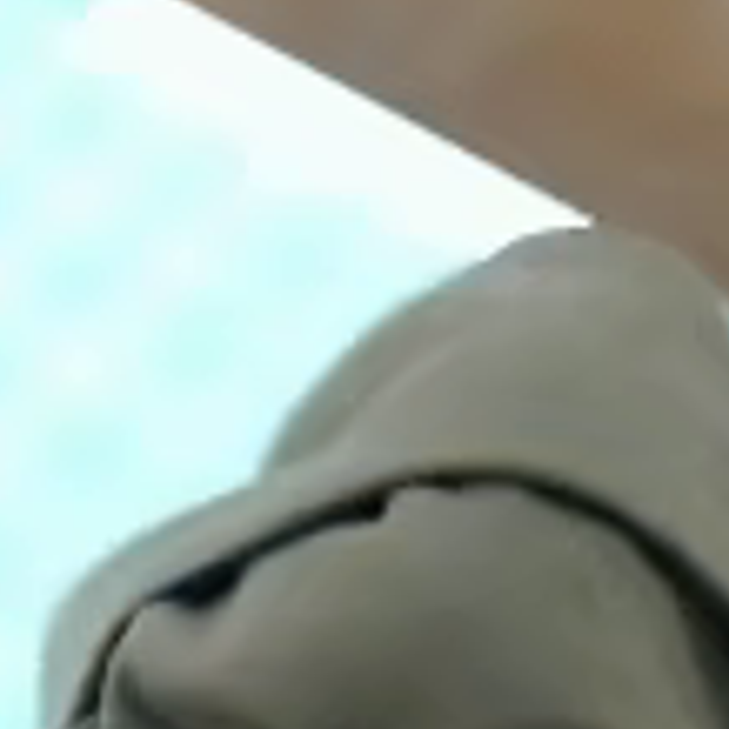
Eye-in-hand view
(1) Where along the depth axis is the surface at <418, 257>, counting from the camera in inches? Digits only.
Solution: 30
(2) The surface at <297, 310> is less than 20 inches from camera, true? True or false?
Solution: false
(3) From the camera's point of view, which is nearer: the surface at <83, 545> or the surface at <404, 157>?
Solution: surface at <83, 545>
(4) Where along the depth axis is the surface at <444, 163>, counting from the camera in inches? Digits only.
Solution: 31
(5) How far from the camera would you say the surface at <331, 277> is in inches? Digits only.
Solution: 30
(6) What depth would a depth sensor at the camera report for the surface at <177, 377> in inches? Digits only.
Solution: 29
